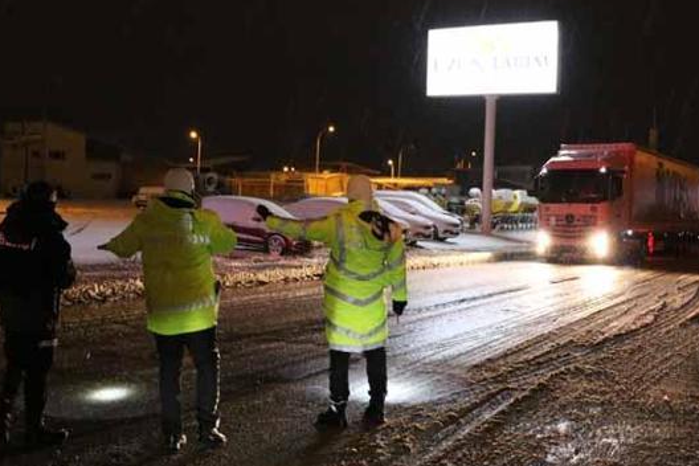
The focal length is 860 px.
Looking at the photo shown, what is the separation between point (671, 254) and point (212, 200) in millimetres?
17492

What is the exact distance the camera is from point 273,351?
31.1ft

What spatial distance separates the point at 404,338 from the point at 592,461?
482 cm

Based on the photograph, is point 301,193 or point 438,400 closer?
point 438,400

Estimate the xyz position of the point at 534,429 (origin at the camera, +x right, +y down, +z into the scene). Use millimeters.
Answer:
(1388, 1482, 6560)

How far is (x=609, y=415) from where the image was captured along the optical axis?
708cm

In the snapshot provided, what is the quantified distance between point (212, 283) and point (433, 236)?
2442 cm

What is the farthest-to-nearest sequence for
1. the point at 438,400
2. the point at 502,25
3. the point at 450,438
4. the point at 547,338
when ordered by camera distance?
the point at 502,25
the point at 547,338
the point at 438,400
the point at 450,438

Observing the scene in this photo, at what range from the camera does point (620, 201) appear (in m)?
25.4

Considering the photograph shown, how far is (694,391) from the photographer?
8.07 m

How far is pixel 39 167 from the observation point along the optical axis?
6835 centimetres

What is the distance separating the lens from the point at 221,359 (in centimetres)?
894

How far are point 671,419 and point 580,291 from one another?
949 cm

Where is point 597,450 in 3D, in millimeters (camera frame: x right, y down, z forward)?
(1727, 1519, 6091)

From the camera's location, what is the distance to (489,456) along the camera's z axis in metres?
5.85

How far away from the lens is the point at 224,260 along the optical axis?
64.6 ft

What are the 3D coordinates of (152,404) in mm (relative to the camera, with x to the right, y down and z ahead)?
(-1590, 1387, 6895)

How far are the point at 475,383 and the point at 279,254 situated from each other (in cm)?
1379

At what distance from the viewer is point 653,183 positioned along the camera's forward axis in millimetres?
28206

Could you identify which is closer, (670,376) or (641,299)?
(670,376)

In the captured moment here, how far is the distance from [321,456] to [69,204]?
47050 mm

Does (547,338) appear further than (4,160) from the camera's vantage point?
No

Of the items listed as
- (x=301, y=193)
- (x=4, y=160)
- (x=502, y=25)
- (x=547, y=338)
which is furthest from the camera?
(x=4, y=160)
